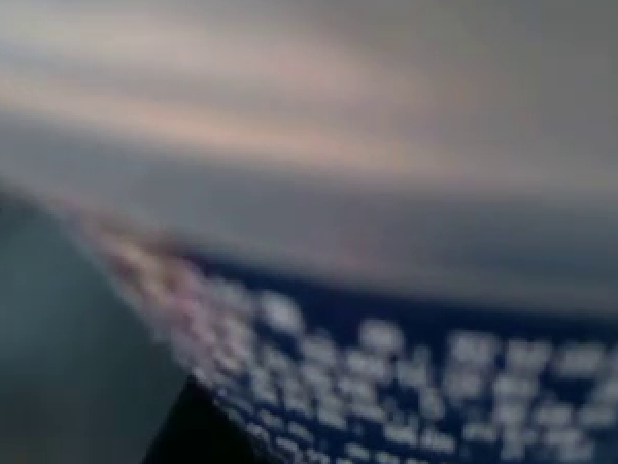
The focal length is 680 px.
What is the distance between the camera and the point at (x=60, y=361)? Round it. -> 14 inches
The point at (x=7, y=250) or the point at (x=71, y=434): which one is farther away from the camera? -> the point at (x=7, y=250)
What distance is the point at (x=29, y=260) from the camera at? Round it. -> 15 inches
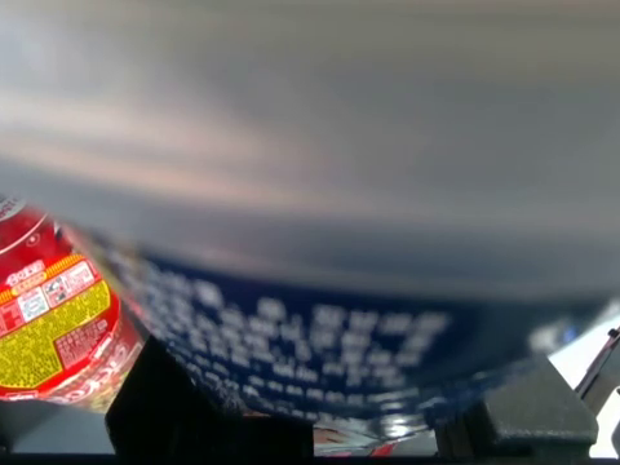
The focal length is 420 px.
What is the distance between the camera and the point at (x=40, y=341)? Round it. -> 9 inches
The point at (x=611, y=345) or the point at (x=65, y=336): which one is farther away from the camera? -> the point at (x=611, y=345)
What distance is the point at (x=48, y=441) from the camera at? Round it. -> 12 inches
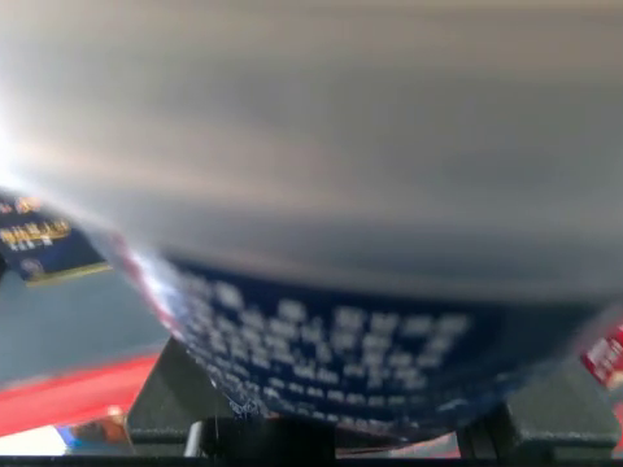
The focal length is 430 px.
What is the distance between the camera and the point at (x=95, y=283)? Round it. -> 15 inches
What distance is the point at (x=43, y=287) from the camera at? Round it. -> 15 inches
